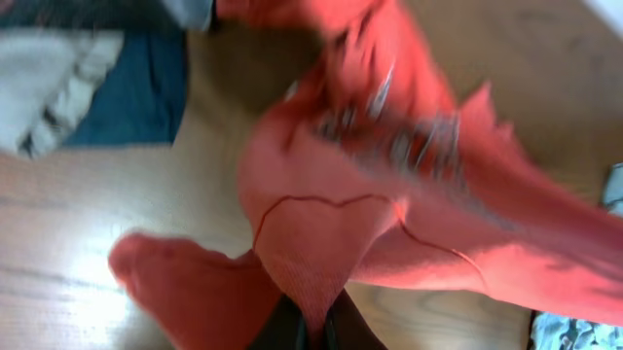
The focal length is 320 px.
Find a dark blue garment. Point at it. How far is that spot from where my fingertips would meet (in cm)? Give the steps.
Where the fingertips would meet: at (310, 287), depth: about 9.5 cm
Dark blue garment: at (139, 98), depth: about 26.3 cm
Ahead = object depth - fingertip depth = 26.3 - 9.5 = 16.8 cm
Right of the fingertips: about -14.5 cm
Down from the fingertips: about -9.8 cm
Straight-line distance = sqrt(ahead^2 + right^2 + down^2) = sqrt(16.8^2 + (-14.5)^2 + (-9.8)^2) = 24.3 cm
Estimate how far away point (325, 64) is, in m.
0.359
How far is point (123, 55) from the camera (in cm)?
25.1
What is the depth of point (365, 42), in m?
0.363
